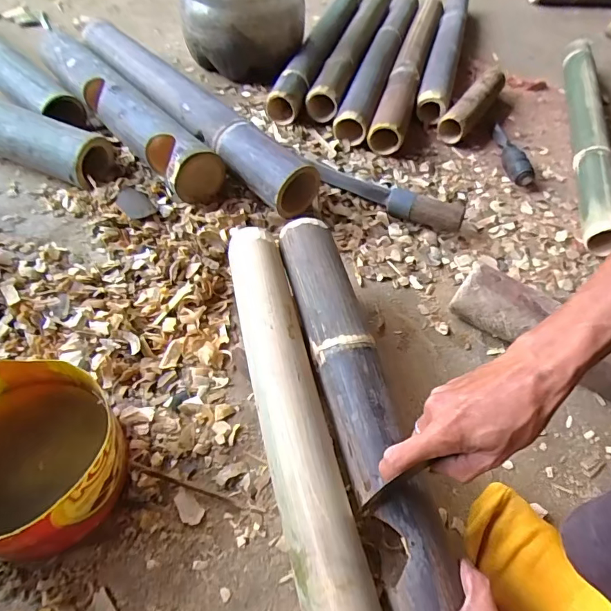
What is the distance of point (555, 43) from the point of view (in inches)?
40.13

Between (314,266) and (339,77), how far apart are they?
46.6cm

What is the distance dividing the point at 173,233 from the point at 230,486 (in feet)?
1.094

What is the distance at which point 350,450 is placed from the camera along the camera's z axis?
0.381 metres

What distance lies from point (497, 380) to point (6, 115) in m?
0.710

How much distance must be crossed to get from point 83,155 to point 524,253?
2.055 feet

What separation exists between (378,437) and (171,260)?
344 mm

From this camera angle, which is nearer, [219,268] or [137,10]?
[219,268]

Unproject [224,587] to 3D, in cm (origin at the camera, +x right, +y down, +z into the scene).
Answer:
(-6.8, 23.8, 37.2)

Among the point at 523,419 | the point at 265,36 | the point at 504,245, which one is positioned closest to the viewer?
the point at 523,419

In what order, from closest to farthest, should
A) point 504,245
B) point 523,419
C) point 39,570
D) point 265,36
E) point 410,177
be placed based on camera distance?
point 523,419 < point 39,570 < point 504,245 < point 410,177 < point 265,36

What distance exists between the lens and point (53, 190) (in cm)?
63.8

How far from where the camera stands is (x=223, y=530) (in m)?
0.400

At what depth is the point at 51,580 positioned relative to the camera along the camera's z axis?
366mm

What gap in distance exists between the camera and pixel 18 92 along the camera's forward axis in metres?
0.709

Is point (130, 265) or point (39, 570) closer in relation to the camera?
point (39, 570)

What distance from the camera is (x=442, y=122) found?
739 millimetres

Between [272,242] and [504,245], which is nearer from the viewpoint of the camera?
[272,242]

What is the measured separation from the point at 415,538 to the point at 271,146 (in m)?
0.492

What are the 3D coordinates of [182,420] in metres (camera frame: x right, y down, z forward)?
(-0.126, 0.118, 0.455)

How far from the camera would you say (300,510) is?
0.342 metres

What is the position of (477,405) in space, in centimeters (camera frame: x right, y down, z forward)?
(12.2, 7.1, 31.3)

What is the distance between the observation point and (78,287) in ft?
1.704
